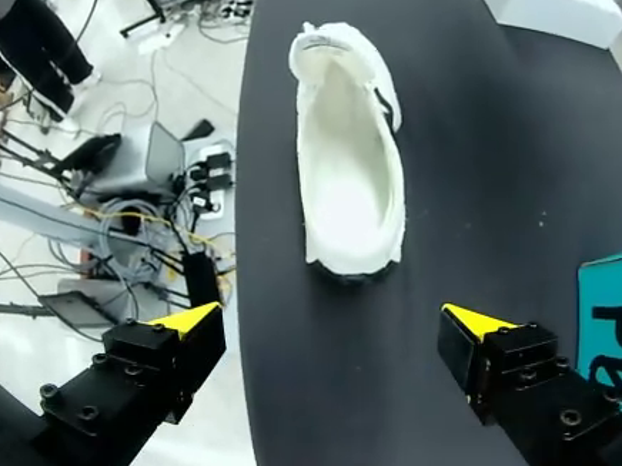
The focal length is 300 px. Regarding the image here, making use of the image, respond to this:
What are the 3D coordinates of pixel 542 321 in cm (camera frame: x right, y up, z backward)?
(25.9, -11.0, -25.9)

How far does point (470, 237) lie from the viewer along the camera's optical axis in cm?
28.8

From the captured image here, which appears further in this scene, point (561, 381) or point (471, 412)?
point (471, 412)

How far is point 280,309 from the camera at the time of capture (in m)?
0.306

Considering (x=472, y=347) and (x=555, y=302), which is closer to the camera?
(x=472, y=347)

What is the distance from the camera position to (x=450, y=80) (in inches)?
12.55

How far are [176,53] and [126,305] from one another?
135.9 cm

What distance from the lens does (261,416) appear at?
0.955 feet

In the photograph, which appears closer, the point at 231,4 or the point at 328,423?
the point at 328,423

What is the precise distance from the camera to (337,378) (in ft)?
0.940

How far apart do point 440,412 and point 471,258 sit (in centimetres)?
17.4

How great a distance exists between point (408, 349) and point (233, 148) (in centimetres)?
96.7

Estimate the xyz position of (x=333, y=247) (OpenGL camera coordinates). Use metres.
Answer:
(0.017, -0.011, -0.230)

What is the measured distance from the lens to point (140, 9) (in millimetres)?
1527

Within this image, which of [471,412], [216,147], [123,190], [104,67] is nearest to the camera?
[471,412]

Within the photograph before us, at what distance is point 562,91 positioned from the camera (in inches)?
11.52

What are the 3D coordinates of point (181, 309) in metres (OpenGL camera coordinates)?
(-0.454, -0.277, -0.973)

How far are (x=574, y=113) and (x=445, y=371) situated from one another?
39.6 cm

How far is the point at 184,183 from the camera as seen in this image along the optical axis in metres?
1.041

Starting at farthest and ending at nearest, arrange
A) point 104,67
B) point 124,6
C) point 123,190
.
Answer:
point 124,6 → point 104,67 → point 123,190

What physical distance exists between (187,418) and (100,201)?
0.950m

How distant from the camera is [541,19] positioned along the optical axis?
0.282m

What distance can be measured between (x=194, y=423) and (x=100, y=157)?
111.8 cm
